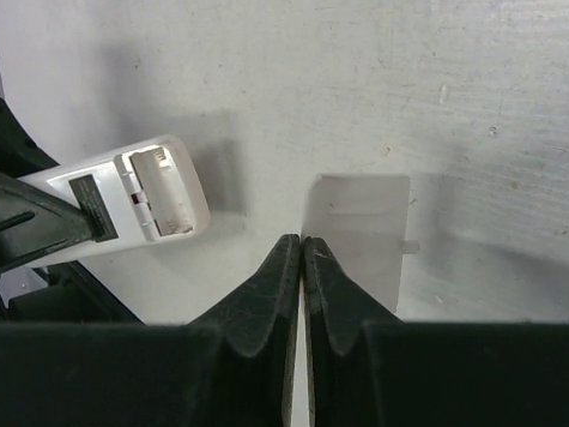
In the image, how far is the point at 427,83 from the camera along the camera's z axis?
0.156 m

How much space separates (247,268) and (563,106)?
18.3 centimetres

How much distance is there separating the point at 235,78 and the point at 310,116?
0.057m

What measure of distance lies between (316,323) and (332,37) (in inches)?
5.25

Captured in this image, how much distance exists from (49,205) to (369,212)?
18.5 cm

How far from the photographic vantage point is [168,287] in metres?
0.356

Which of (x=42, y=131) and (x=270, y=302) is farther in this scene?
(x=42, y=131)

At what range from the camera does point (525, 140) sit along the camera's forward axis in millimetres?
135

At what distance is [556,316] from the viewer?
0.459 ft

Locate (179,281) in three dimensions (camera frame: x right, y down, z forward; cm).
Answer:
(-7.4, 4.7, 33.9)

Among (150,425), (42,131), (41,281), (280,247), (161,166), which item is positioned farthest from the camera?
(41,281)

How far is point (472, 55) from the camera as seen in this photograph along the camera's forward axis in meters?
0.142

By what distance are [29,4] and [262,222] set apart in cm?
39.0

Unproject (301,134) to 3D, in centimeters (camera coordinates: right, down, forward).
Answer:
(0.8, -3.5, 21.0)

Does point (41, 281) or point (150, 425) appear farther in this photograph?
point (41, 281)

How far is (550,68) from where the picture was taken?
0.126 metres

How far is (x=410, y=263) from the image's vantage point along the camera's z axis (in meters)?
0.179

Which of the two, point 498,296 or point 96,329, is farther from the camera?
point 498,296

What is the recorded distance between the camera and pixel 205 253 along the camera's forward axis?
30.1 cm

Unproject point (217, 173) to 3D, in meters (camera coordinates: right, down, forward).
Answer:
(-0.038, -0.023, 0.270)

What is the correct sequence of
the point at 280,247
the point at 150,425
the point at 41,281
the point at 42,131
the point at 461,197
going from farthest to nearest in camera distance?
the point at 41,281 → the point at 42,131 → the point at 461,197 → the point at 280,247 → the point at 150,425

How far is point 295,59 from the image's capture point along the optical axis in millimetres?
202
